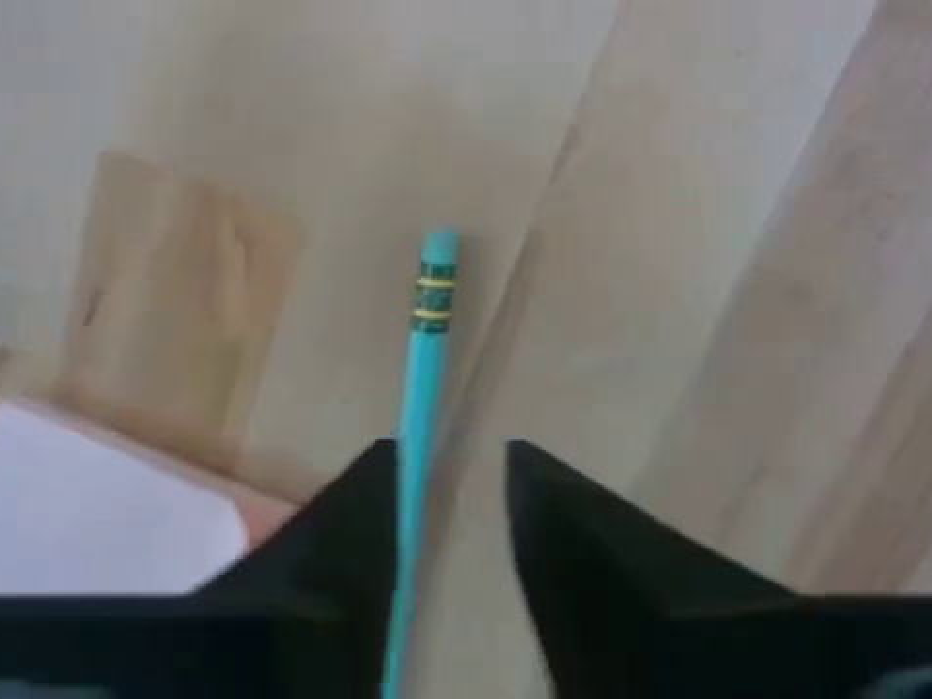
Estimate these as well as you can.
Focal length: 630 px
[INFO] up/down move to align with the slim green pencil-like pen (tool frame) (mm; count up as positive): 29
[INFO] the slim green pencil-like pen camera range (mm): 139
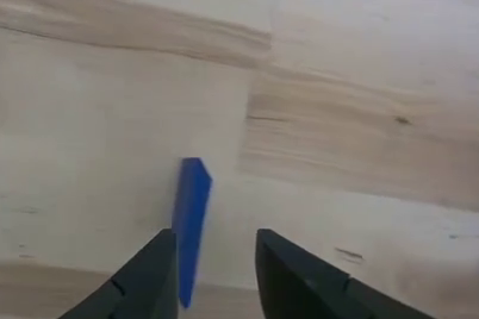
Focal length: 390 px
[INFO] up/down move to align with the blue block (tool frame) (mm; use signs: + is up): 7
[INFO] the blue block camera range (mm): 134
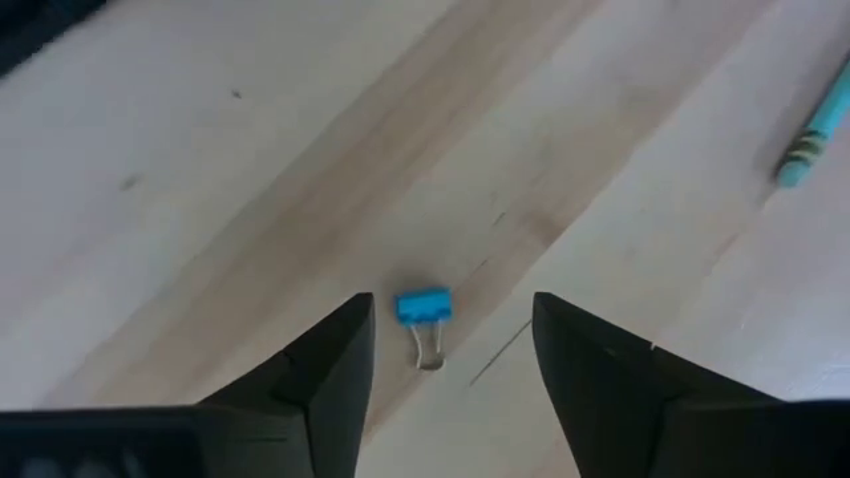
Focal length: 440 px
[INFO] the small blue binder clip camera range (mm): 129
